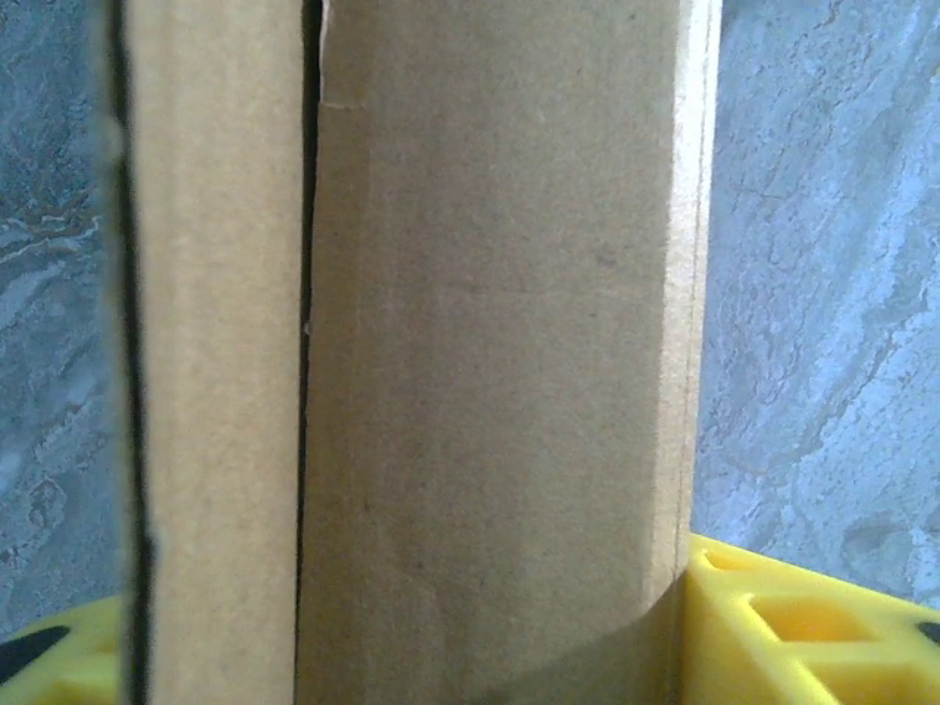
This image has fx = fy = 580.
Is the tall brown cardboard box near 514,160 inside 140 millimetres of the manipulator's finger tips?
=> Yes.
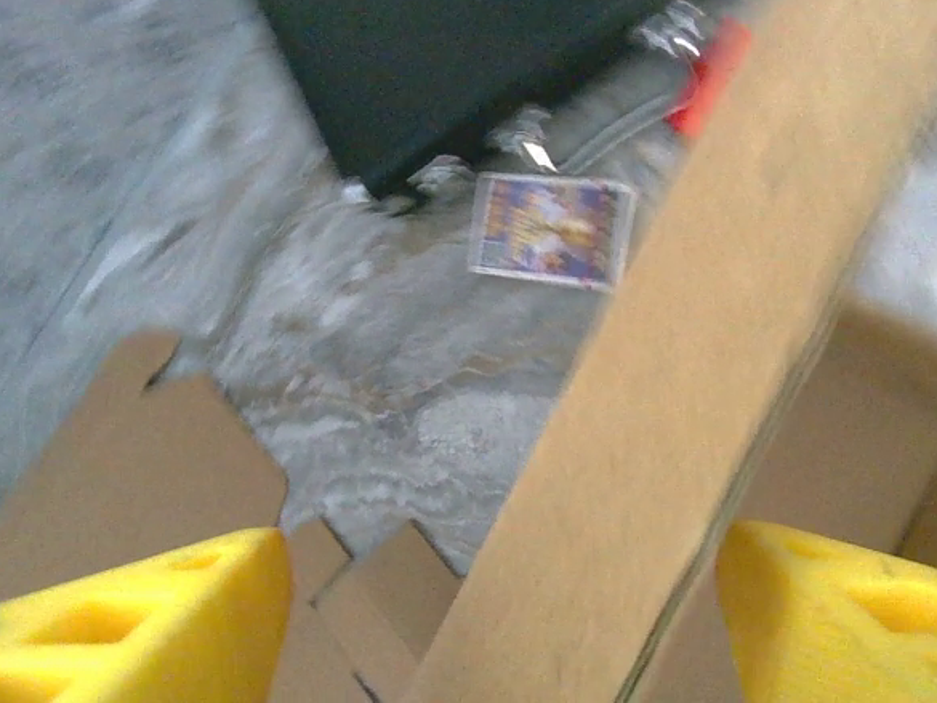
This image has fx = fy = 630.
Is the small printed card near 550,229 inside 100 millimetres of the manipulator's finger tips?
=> No.
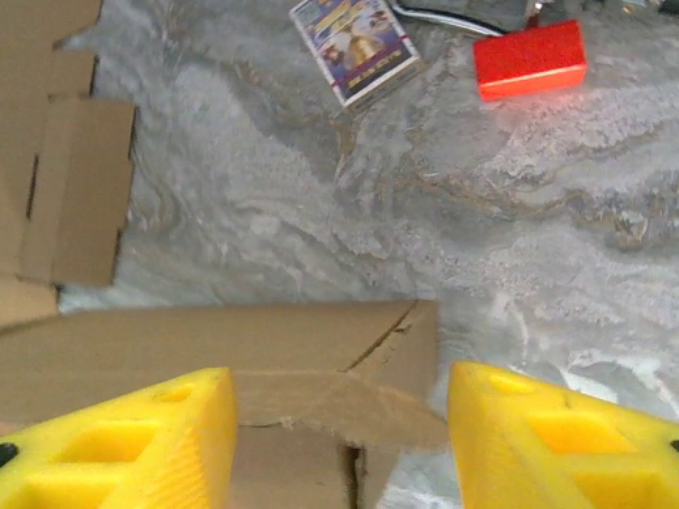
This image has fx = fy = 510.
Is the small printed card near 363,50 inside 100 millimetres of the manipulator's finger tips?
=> No.
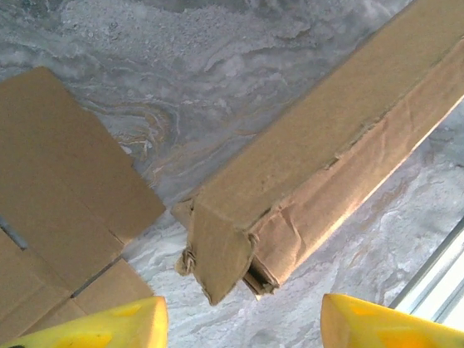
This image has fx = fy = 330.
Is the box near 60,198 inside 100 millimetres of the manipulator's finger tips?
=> No.
